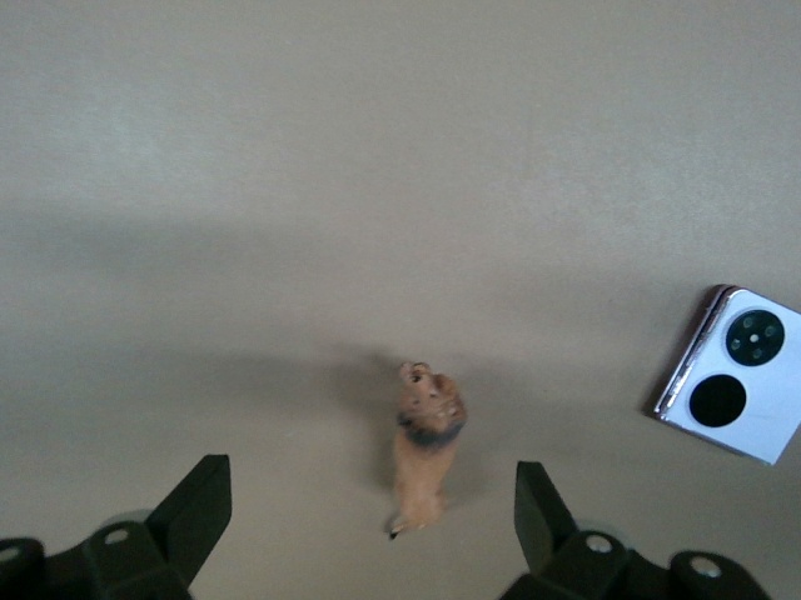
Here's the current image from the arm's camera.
Does the phone lie closer than 100 mm to the tips of the claw? (Y/N)
Answer: N.
